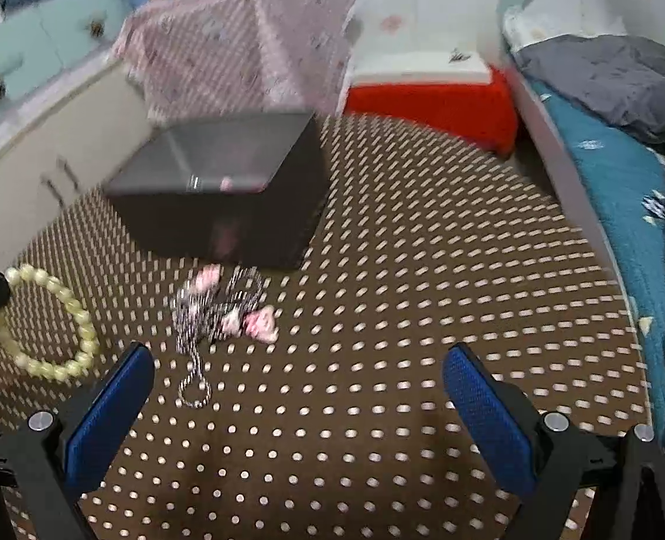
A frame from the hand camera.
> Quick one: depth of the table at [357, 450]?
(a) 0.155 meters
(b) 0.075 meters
a
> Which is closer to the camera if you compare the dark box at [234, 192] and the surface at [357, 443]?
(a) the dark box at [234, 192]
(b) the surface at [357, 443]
b
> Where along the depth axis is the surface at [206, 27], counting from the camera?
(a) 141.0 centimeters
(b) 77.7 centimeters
b
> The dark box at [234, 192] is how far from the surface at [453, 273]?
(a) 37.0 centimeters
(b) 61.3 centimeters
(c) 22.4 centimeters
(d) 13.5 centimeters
d
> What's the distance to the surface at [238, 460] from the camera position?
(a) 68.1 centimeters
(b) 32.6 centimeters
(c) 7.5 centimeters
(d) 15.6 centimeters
d
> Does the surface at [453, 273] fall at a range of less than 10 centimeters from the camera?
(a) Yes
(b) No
b
